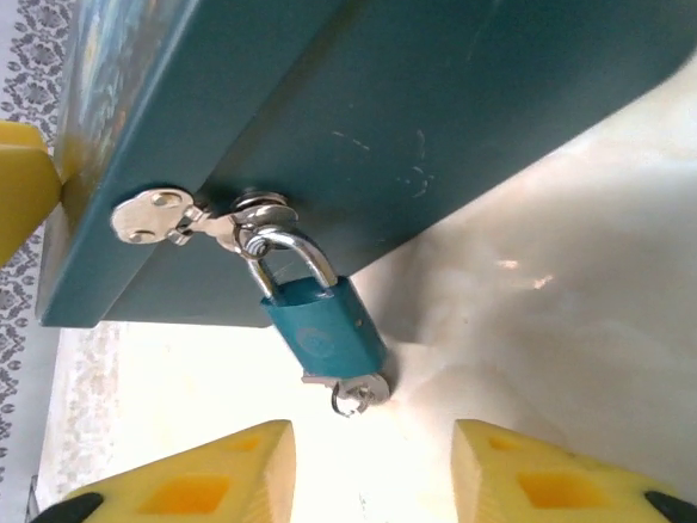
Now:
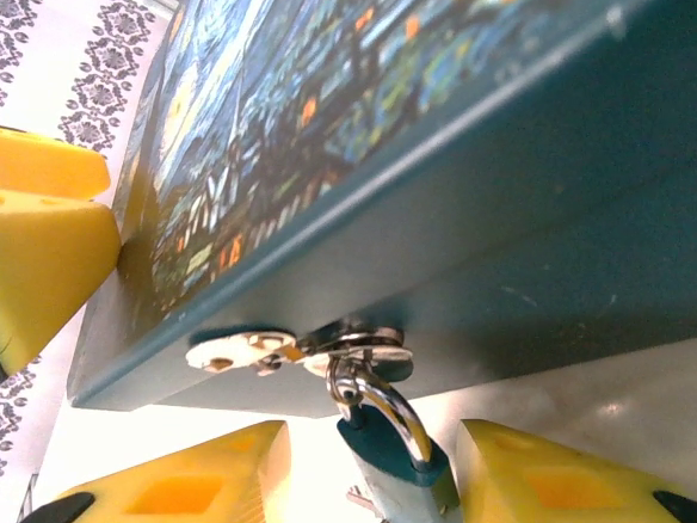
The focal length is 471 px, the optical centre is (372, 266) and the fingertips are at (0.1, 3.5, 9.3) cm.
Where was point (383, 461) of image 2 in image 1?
[301, 305]
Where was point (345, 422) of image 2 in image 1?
[267, 300]
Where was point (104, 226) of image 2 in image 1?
[42, 166]
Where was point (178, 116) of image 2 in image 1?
[90, 58]
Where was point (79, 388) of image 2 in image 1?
[44, 298]
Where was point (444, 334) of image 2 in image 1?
[321, 196]
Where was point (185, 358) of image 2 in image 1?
[113, 230]
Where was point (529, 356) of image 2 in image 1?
[398, 210]
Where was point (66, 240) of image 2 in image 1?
[9, 174]
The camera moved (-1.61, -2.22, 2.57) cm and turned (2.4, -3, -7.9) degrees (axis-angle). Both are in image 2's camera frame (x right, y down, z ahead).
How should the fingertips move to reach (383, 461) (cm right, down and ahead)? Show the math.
Match in image 1: (301, 305)
Lens distortion: small
Without the rotation = (301, 305) rotated by (-2.4, 3, 7.9) degrees = (320, 316)
Disparity in y = 316 - 461 = -145 px
Pixels from centre = 316 - 266 = 50 px
Depth = (focal length * move down - pixels from centre * move ahead) / disparity = (471 * (-2.22) - 50 * 2.57) / (-145) = (-1045.62 - 128.5) / (-145) = -1174.12 / (-145) = 8.1 cm
Right of the camera = (x - centre x) * depth / focal length = (383 - 372) * 8.1 / 471 = 0.2 cm
Down from the camera = (y - centre y) * depth / focal length = (461 - 266) * 8.1 / 471 = 3.4 cm
From the fingertips = (right, down, depth) - fingertips = (0.2, 3.4, 8.1) - (0.1, 3.5, 9.3) = (0.1, -0.1, -1.2) cm
Would closing now pinch that exact spot? yes
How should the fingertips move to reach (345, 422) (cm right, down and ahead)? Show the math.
Match in image 1: (267, 300)
Lens distortion: small
Without the rotation = (267, 300) rotated by (-2.4, 3, 7.9) degrees = (287, 306)
Disparity in y = 306 - 422 = -116 px
Pixels from centre = 306 - 266 = 40 px
Depth = (focal length * move down - pixels from centre * move ahead) / disparity = (471 * (-2.22) - 40 * 2.57) / (-116) = (-1045.62 - 102.8) / (-116) = -1148.42 / (-116) = 9.9 cm
Right of the camera = (x - centre x) * depth / focal length = (345 - 372) * 9.9 / 471 = -0.6 cm
Down from the camera = (y - centre y) * depth / focal length = (422 - 266) * 9.9 / 471 = 3.3 cm
From the fingertips = (right, down, depth) - fingertips = (-0.6, 3.3, 9.9) - (0.1, 3.5, 9.3) = (-0.7, -0.2, 0.6) cm
Would closing now pinch that exact spot? maybe
